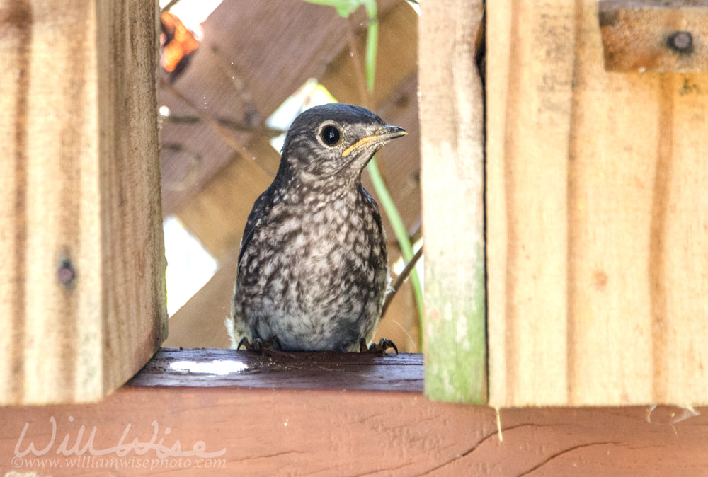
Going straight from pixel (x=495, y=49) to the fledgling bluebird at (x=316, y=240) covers 18.3 cm.
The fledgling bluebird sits 51.2 cm from the camera.
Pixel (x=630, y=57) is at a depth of 34.0 cm.
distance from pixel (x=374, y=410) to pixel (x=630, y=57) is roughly 13.3 cm
